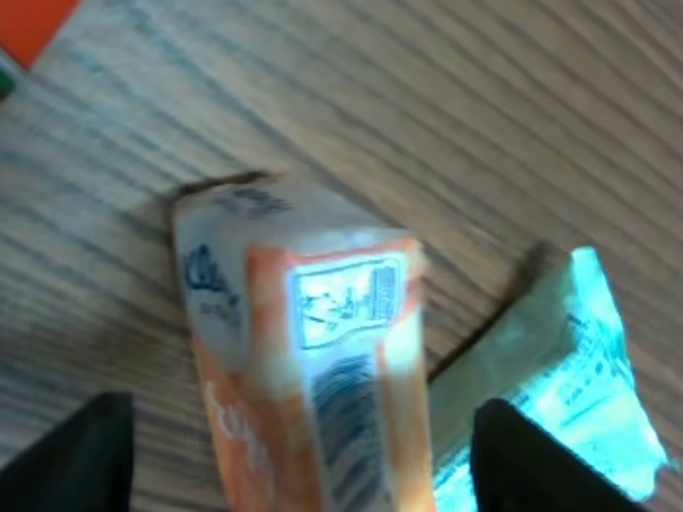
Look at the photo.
Query: Which way in the onboard image, up or down, gets the tool pointing at the orange packet at pixel <299, 270>?
Result: Shift up.
